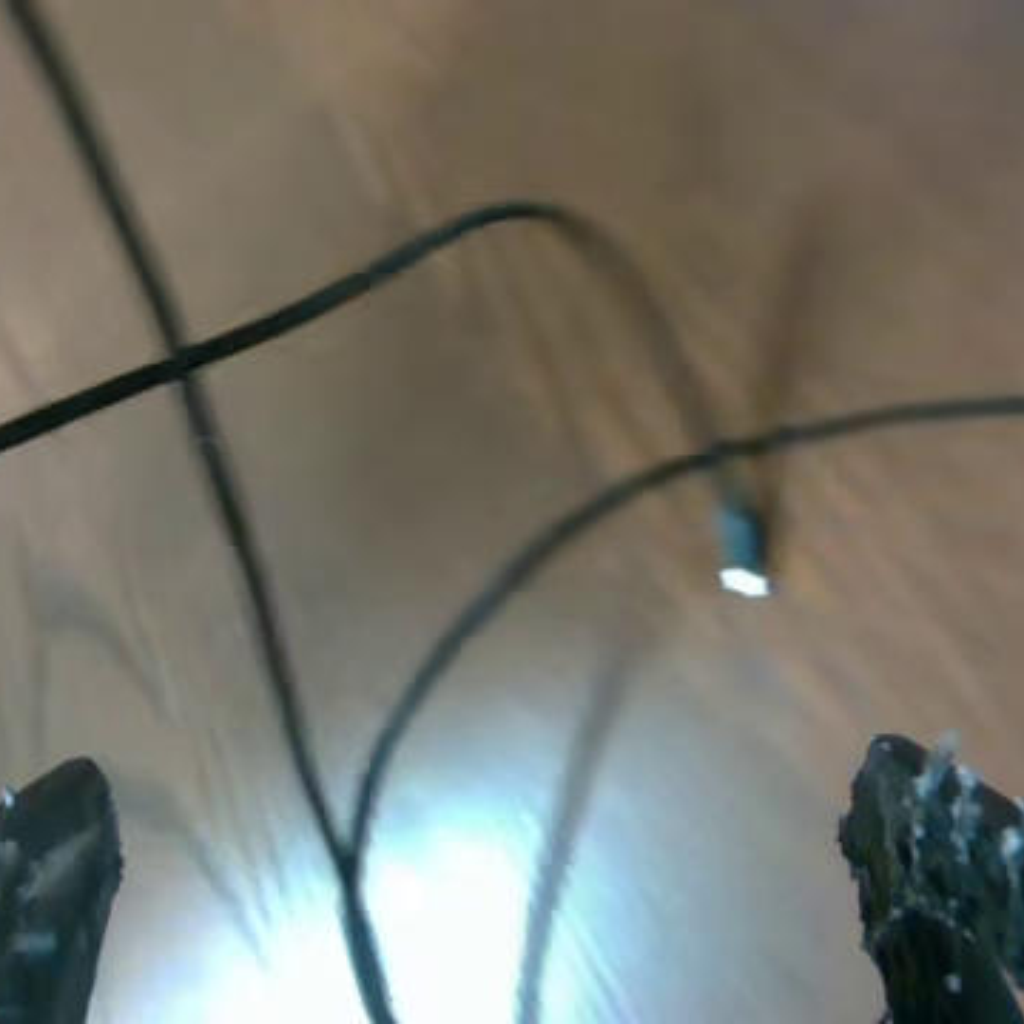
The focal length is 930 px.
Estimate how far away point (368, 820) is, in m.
0.310
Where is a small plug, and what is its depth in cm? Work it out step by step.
Pixel: (740, 530)
Edge pixels: (740, 506), (745, 594)
Apparent span = √((745 − 740)² + (594 − 506)²) = 88 px
True span ≈ 2.7 cm
Distance from the camera = focal length × true span / apparent span = 930 × 2.7 / 88 = 28.5 cm
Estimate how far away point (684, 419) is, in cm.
30.3
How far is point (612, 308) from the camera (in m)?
0.325
